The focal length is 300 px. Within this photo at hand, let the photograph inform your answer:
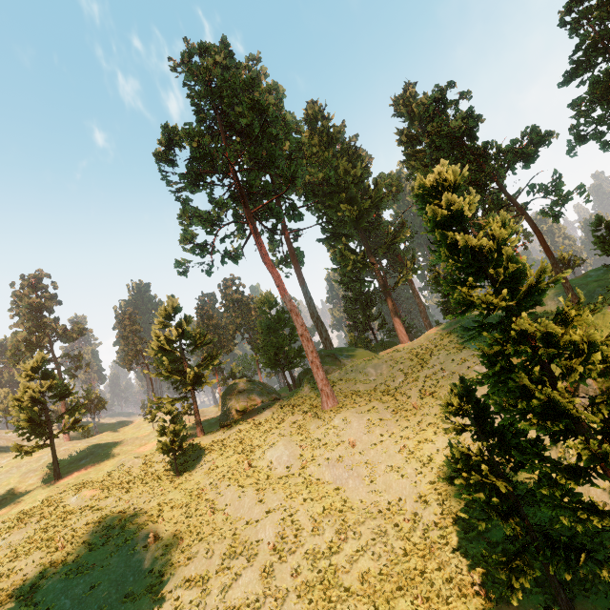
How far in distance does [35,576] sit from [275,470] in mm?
15438

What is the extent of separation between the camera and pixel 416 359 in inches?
1318

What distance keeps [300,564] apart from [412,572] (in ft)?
19.1

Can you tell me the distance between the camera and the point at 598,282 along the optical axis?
29.7 m

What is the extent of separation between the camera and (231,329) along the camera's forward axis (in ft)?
222

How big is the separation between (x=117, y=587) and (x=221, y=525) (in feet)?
19.8

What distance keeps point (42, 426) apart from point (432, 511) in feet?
133

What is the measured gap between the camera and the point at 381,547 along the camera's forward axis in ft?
54.2

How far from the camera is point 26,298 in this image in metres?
57.6

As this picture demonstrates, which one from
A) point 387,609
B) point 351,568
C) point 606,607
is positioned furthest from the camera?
point 351,568

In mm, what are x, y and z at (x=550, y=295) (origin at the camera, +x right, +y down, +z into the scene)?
(26228, -968, 32594)

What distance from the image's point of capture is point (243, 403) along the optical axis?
114 ft

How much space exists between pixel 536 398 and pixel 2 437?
9025cm

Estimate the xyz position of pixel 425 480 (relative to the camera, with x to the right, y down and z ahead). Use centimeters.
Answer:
(765, 1116, 1936)

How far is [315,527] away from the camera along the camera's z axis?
18.4m

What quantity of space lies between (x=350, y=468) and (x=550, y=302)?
27270mm

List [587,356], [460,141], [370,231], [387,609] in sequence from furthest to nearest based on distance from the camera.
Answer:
[370,231] → [460,141] → [387,609] → [587,356]

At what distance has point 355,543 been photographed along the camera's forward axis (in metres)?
17.0

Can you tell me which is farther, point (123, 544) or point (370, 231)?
point (370, 231)

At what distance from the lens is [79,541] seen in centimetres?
2058

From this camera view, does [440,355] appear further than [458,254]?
Yes

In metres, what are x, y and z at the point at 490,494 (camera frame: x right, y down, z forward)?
(7.23, 7.38, 11.89)

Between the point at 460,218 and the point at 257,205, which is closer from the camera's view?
the point at 460,218
